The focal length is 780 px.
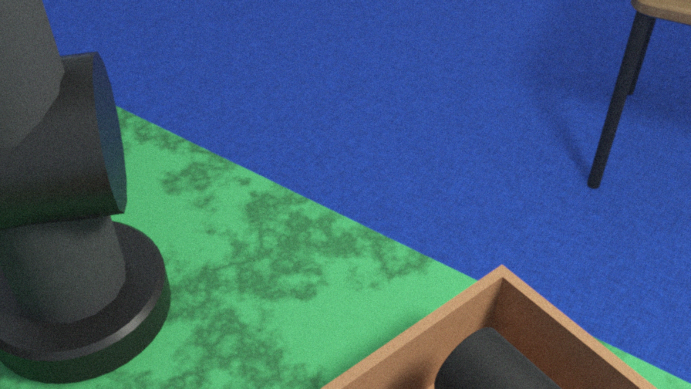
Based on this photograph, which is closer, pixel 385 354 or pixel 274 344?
pixel 385 354

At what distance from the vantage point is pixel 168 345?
554 mm

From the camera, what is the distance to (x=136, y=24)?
7.215 feet

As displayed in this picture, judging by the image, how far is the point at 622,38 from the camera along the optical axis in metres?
2.14

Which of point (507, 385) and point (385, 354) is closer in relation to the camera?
point (507, 385)

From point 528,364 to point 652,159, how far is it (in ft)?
4.83

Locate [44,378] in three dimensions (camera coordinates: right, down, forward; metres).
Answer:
(-0.203, 0.124, 0.523)

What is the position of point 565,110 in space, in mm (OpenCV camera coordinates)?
(539, -205, 1903)

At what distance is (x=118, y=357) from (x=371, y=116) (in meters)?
1.41

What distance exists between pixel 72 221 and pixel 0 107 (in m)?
0.10

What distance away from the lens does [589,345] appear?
1.517 ft

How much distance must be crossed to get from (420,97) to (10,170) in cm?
158.4

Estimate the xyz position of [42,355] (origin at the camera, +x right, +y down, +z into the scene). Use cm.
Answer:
(-19.9, 10.5, 50.9)

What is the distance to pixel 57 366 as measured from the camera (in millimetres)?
513

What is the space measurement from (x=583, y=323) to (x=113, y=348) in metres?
1.10

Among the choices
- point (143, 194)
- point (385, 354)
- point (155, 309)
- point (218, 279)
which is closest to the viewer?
point (385, 354)

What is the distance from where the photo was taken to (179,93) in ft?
6.43

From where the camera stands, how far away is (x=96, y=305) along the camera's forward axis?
52.7cm

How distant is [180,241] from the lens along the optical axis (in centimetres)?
62.7

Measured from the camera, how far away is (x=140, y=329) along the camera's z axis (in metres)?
0.53

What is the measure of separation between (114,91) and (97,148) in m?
1.62

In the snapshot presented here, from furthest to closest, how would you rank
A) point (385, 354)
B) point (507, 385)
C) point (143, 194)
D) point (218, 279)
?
point (143, 194)
point (218, 279)
point (385, 354)
point (507, 385)

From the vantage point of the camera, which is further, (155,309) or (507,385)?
(155,309)
